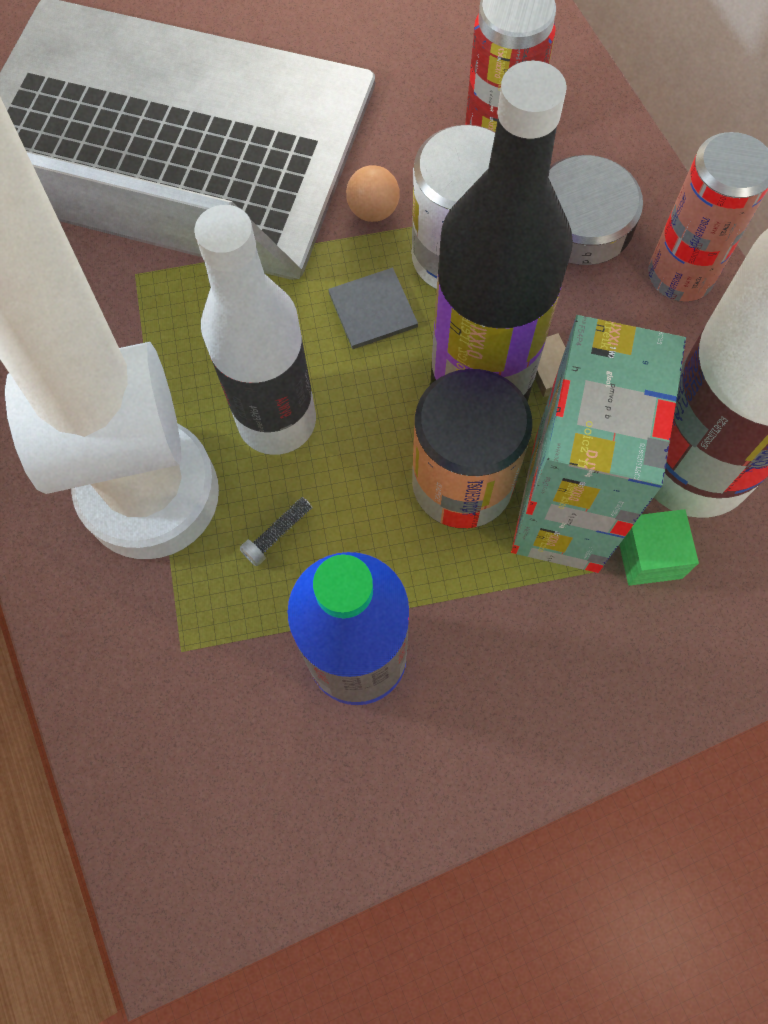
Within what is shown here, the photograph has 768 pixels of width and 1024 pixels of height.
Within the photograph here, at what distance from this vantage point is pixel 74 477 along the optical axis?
54.8 centimetres

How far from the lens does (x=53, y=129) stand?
789 mm

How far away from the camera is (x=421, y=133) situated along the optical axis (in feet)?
2.624

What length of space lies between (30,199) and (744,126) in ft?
2.788

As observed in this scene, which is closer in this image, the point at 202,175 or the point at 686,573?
the point at 686,573

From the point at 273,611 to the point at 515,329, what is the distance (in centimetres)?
25.6

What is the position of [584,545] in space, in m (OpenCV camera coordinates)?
(0.132, 0.022, 0.621)

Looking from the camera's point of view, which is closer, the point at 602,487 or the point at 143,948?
the point at 602,487

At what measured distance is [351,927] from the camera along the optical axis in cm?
117.1

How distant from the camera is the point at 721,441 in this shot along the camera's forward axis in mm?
570

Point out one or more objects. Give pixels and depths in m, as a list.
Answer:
- can [597,206]: 0.730 m

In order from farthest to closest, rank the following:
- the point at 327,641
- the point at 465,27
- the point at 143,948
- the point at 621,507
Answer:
1. the point at 465,27
2. the point at 143,948
3. the point at 621,507
4. the point at 327,641

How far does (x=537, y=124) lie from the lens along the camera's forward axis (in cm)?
43.6

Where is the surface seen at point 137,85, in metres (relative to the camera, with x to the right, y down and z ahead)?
(-0.211, -0.365, 0.805)

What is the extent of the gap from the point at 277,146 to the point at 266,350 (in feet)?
0.978

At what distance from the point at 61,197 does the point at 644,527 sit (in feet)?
1.515

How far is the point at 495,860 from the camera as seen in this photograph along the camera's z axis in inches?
47.05

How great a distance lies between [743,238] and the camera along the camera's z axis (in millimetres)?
1083
